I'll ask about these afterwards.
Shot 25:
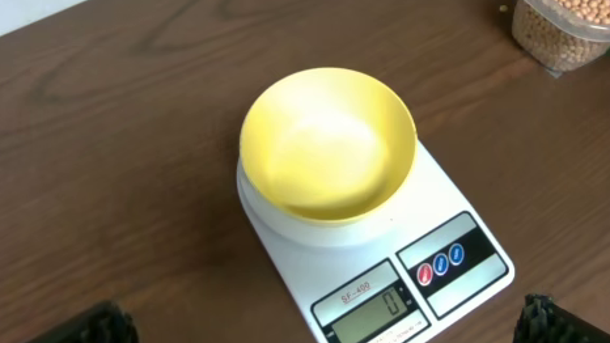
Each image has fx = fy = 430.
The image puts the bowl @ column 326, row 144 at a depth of 33.0 cm.
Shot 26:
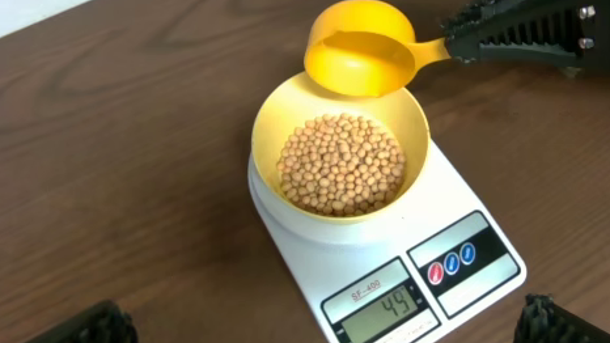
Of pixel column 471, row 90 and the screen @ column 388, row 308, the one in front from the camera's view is the screen @ column 388, row 308.
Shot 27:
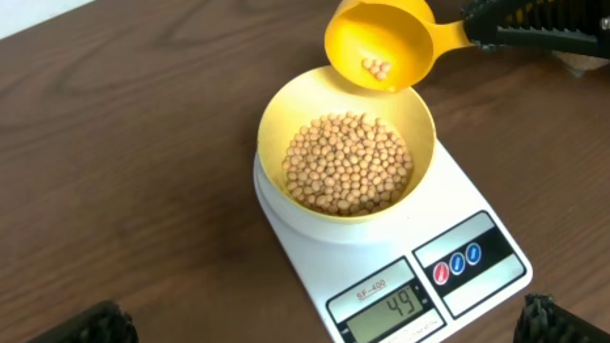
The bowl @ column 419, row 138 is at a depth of 29.9 cm.
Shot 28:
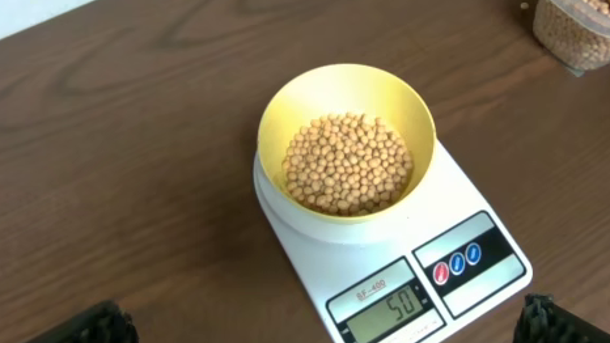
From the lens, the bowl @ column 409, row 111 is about 30.5 cm away.
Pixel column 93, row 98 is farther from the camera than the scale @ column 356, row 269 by 11.9 cm.
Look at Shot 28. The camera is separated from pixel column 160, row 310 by 32.5 cm.
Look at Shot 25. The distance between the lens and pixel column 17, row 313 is 32.8 cm.
